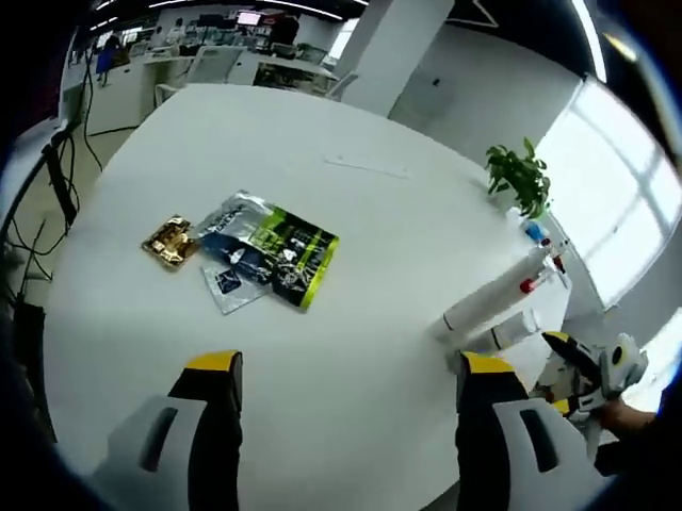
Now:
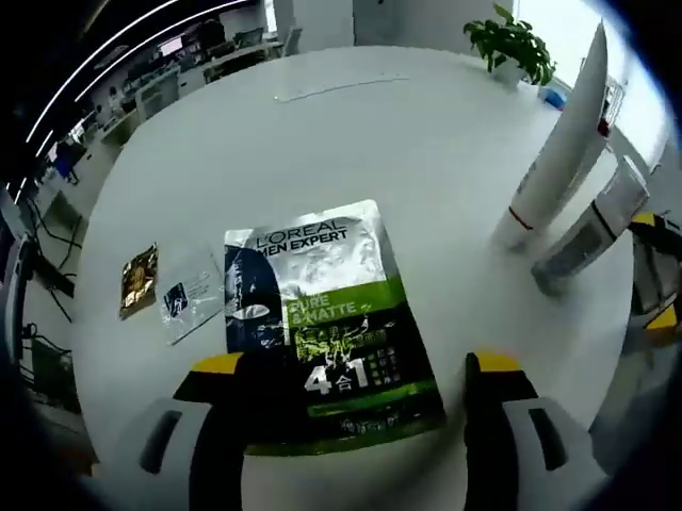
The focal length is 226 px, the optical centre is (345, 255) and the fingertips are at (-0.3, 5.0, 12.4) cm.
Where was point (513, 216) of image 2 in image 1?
[444, 320]
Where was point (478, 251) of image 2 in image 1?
[413, 334]
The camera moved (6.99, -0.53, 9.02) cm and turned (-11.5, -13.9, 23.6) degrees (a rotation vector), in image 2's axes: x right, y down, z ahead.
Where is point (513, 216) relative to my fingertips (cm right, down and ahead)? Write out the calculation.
Match in image 1: (444, 320)
Lens distortion: too large to triangulate
Depth ~ 13.0 cm
Right of the camera ~ 12.2 cm
Down from the camera ~ -2.8 cm
From the fingertips = (right, down, depth) - fingertips = (12.2, -2.8, 13.0) - (-0.3, 5.0, 12.4) = (12.5, -7.8, 0.6) cm
Between the fingers? no
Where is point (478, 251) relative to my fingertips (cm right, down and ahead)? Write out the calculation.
Match in image 1: (413, 334)
Lens distortion: too large to triangulate
Depth ~ 14.3 cm
Right of the camera ~ 9.6 cm
Down from the camera ~ -0.3 cm
From the fingertips = (right, down, depth) - fingertips = (9.6, -0.3, 14.3) - (-0.3, 5.0, 12.4) = (9.9, -5.3, 1.9) cm
Between the fingers? no
